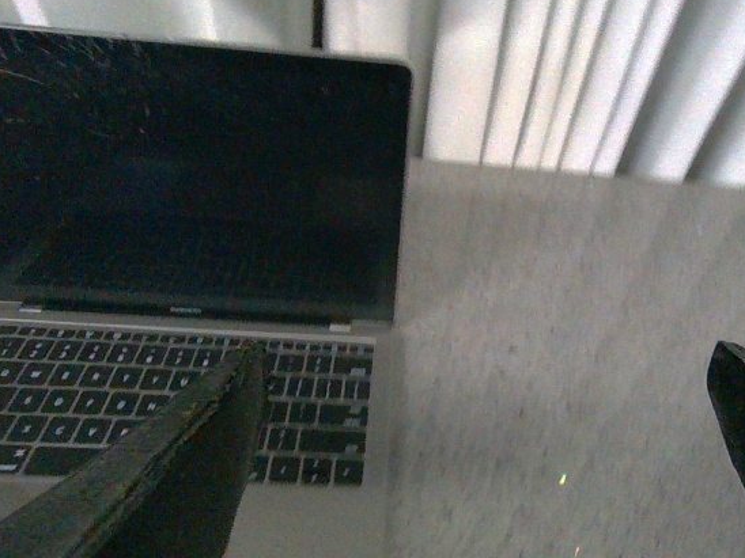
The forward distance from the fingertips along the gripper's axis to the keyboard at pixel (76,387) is 17.7 cm.
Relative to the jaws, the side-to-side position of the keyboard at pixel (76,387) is 24.1 cm to the left.
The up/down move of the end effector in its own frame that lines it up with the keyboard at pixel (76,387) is 18.9 cm down.
